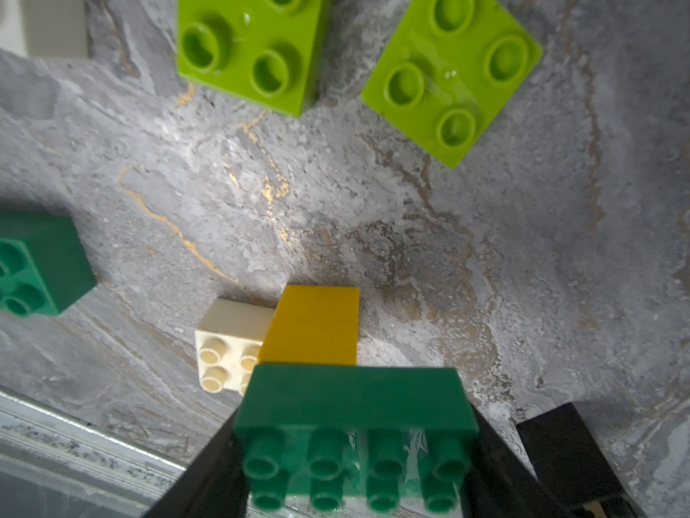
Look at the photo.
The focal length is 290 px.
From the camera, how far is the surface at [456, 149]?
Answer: about 7.6cm
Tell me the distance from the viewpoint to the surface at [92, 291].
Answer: about 13.5cm
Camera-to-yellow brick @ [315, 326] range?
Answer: about 10.4cm
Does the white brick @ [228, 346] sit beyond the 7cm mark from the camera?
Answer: yes
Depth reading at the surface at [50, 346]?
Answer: about 15.4cm
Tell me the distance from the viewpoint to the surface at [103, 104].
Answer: about 9.6cm
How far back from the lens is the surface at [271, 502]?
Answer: about 7.9cm
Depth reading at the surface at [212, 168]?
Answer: about 10.4cm
